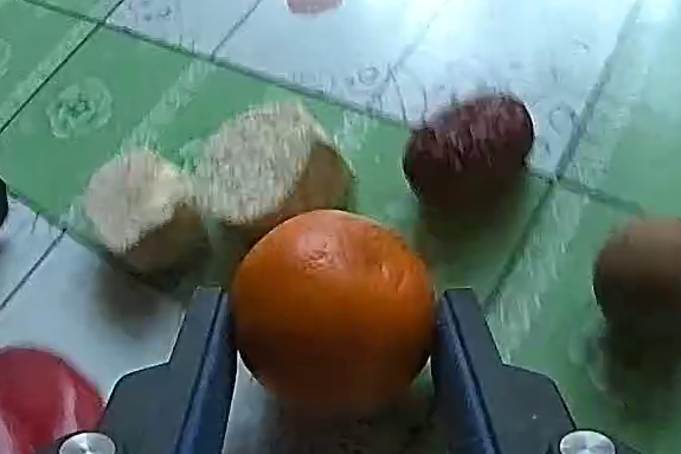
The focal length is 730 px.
the orange located at (329,293) span across: 1.3 inches
the round brown fruit located at (468,154) physical width: 1.0 inches
distance between the round brown fruit located at (468,154) and the orange located at (329,293): 1.8 inches
the round brown fruit located at (468,154) camera range: 5.5 inches
